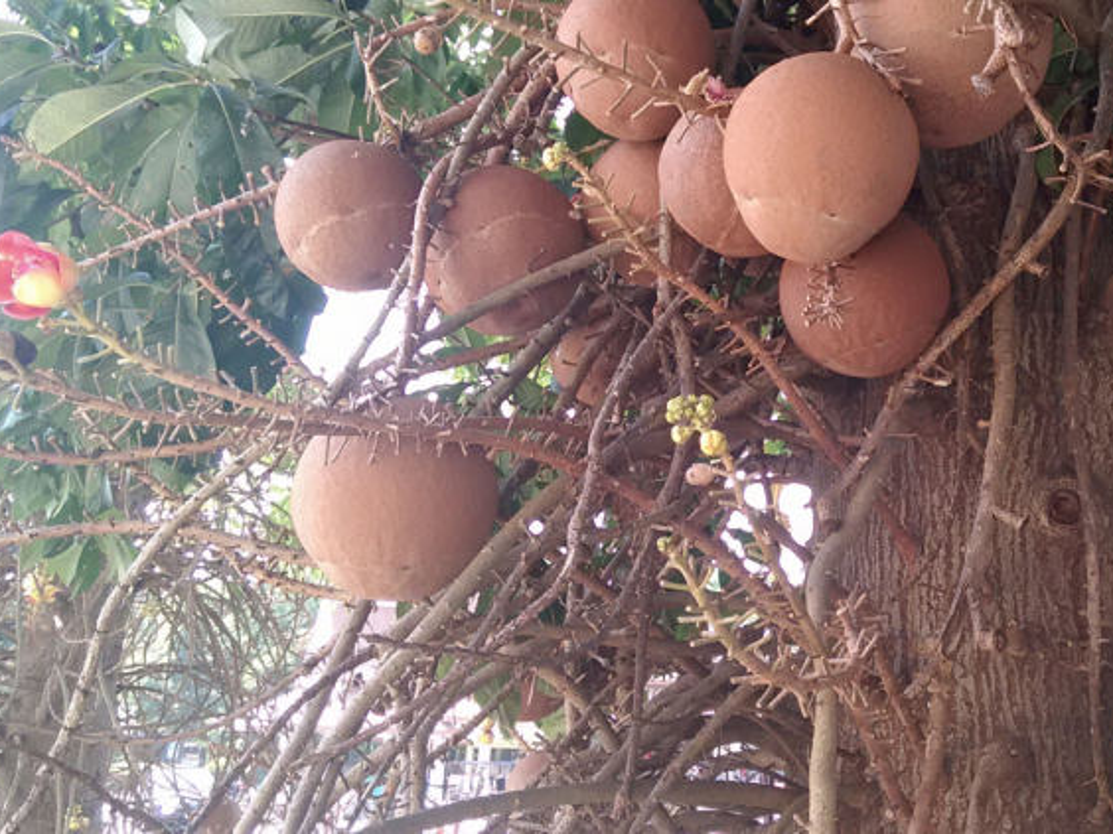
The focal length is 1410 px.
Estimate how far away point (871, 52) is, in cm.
118.8
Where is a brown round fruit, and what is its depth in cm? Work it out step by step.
Position in the image: (819, 156)
Edges: (806, 263), (833, 54)
Size in pixels = sqrt((833 - 806)^2 + (263 - 54)^2) = 211 px
Actual size: about 17.2 cm
Distance from the camera = focal length * actual size / size in pixels = 1410 * 17.2 / 211 = 114.9 cm
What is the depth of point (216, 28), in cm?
162.4
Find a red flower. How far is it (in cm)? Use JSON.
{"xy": [26, 277], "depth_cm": 103.2}
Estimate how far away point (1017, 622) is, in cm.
141.4
